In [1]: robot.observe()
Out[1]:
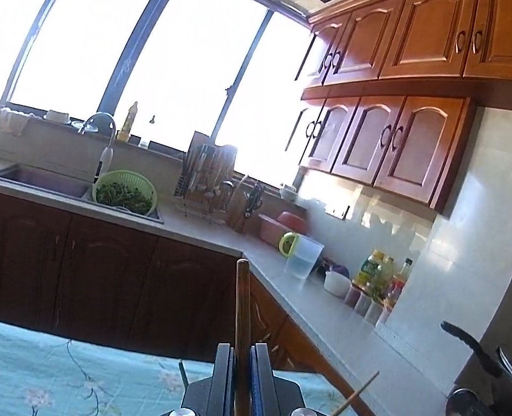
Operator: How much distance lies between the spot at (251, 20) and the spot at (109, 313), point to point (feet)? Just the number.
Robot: 6.2
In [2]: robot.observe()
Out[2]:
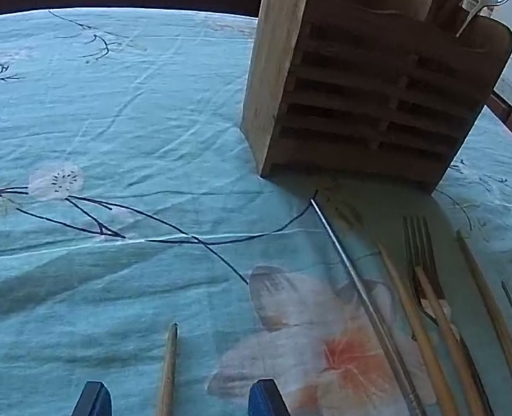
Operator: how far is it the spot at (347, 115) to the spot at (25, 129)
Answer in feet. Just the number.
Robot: 0.6
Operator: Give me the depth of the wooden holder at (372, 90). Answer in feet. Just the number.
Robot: 0.7
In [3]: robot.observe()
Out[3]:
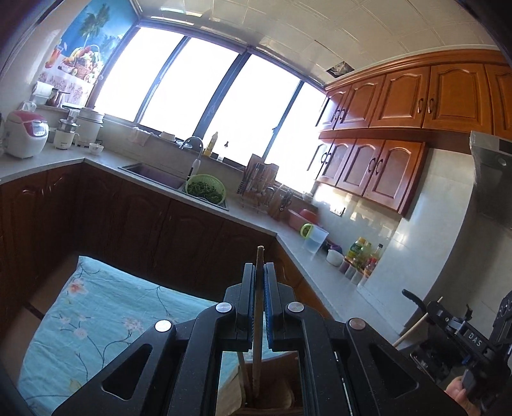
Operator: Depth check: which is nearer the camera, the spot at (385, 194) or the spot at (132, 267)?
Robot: spot at (385, 194)
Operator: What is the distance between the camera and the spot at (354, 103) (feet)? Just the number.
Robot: 3.9
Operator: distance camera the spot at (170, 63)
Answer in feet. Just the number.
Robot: 4.3
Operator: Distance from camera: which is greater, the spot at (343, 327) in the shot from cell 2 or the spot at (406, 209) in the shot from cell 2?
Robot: spot at (406, 209) in the shot from cell 2
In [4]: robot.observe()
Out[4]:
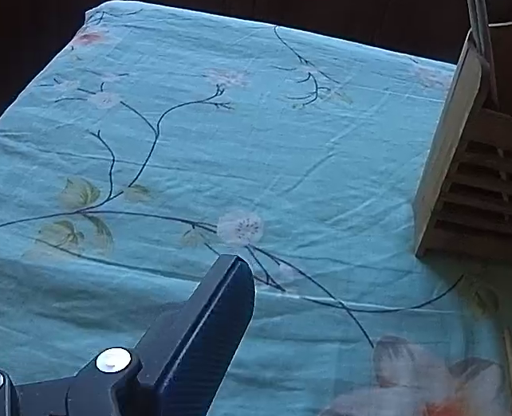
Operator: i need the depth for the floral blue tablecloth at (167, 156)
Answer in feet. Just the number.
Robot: 1.2
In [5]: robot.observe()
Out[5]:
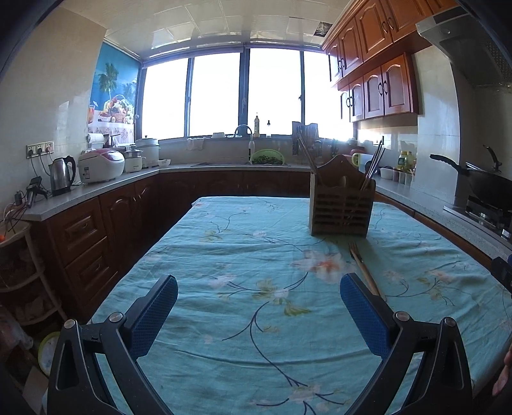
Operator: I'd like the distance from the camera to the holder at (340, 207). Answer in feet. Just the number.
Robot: 1.3
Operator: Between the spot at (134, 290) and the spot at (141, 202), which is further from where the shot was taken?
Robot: spot at (141, 202)
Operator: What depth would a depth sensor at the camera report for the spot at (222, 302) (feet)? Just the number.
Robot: 0.8
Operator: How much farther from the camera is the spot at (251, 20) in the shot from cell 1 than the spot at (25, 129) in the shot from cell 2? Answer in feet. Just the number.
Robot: 5.4
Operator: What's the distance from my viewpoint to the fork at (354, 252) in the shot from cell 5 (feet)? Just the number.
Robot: 1.2
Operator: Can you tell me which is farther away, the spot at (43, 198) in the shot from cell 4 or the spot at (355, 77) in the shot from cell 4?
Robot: spot at (355, 77) in the shot from cell 4
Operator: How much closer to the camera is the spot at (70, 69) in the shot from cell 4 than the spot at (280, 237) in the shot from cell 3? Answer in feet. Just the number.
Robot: 2.7
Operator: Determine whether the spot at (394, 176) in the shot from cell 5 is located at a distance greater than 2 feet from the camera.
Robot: Yep
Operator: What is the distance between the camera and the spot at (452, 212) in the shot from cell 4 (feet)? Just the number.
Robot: 0.9
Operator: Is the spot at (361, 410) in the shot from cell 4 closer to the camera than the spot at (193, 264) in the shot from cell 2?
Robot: Nope
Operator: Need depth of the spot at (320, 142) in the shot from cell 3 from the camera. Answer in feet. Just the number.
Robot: 5.7
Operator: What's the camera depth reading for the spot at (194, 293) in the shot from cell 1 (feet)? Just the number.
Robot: 4.4
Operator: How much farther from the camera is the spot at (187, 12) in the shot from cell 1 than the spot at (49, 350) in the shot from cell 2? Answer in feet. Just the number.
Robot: 5.2
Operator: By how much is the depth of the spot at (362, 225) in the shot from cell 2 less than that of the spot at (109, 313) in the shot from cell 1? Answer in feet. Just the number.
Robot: 3.2
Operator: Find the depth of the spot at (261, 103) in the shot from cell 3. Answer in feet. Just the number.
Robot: 5.5
